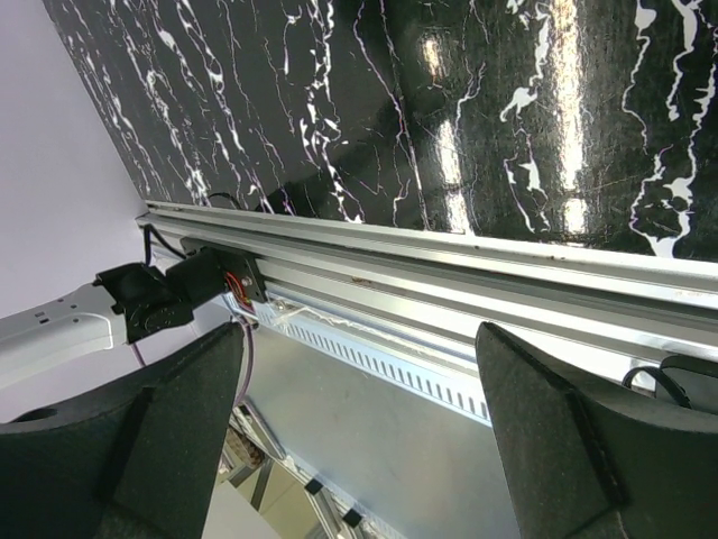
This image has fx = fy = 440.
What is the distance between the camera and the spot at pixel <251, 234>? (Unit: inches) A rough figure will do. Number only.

19

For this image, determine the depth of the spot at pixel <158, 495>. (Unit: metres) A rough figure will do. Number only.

0.09

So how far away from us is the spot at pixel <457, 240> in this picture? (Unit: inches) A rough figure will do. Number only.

11

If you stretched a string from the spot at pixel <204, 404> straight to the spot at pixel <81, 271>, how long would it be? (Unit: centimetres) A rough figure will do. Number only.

77

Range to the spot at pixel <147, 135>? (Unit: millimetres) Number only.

558

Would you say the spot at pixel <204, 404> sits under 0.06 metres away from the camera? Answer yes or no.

No.

